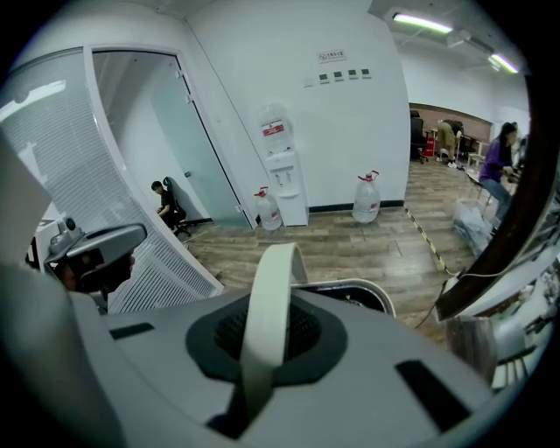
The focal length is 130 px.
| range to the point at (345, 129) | 99.6 centimetres |
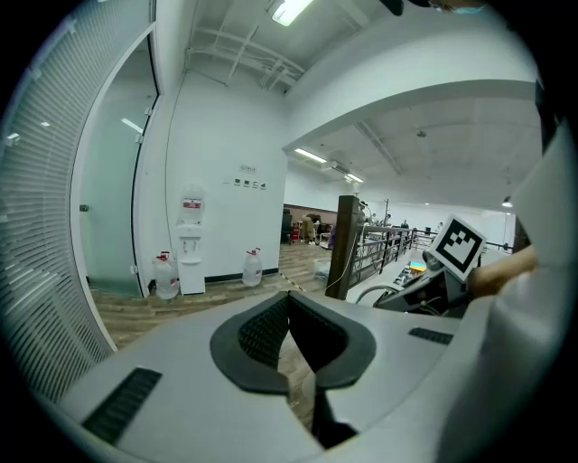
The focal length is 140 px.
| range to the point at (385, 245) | 221.5 centimetres |
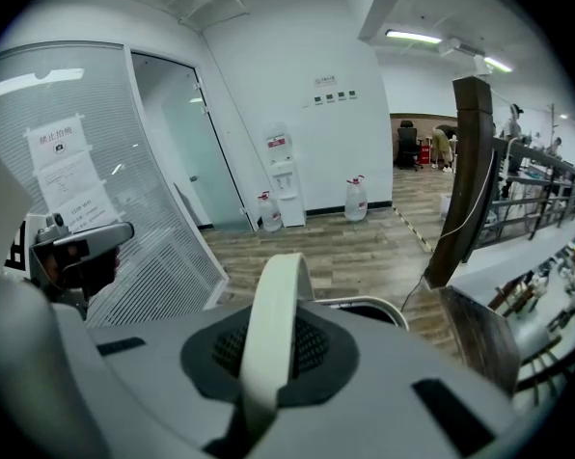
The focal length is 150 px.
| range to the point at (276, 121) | 129.5 centimetres |
